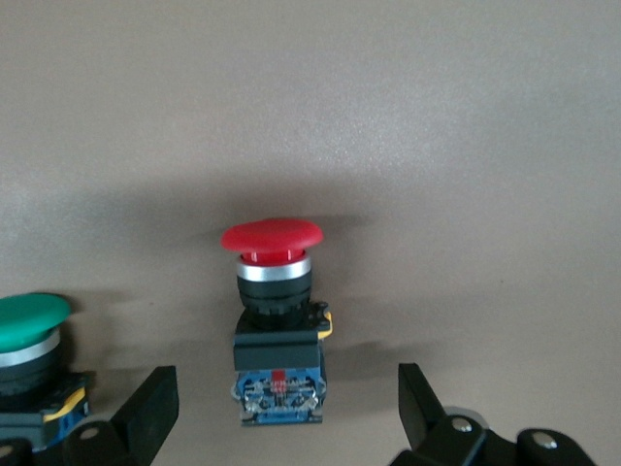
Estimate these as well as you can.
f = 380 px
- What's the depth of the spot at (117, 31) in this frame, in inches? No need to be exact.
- Around 6 in.
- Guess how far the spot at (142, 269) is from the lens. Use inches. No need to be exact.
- Looks like 7 in.
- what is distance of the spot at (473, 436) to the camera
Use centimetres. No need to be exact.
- About 10 cm from the camera.
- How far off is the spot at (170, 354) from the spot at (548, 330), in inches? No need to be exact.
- Looks like 7 in.
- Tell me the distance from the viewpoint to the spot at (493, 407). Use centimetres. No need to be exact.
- The spot at (493, 407) sits about 18 cm away.
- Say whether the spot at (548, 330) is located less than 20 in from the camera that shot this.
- Yes
